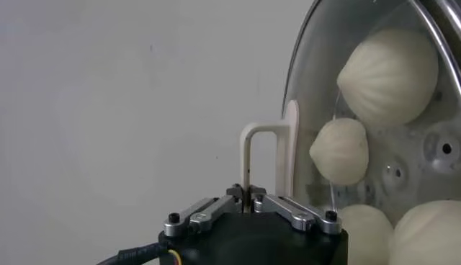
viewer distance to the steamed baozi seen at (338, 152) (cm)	24.5
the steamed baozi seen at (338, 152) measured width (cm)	6.4
